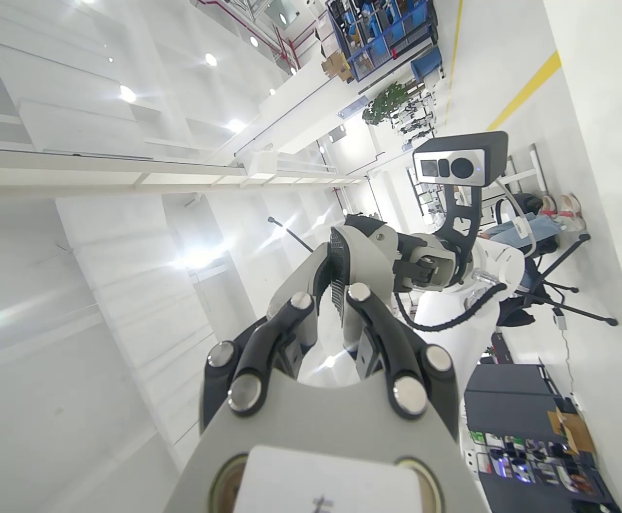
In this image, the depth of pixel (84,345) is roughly 301.2cm.
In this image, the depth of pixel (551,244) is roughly 187.4cm.
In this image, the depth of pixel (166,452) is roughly 341.9cm.
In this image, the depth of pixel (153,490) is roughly 320.2cm.
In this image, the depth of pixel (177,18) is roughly 429.9cm.
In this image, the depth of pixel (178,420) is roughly 353.8cm.
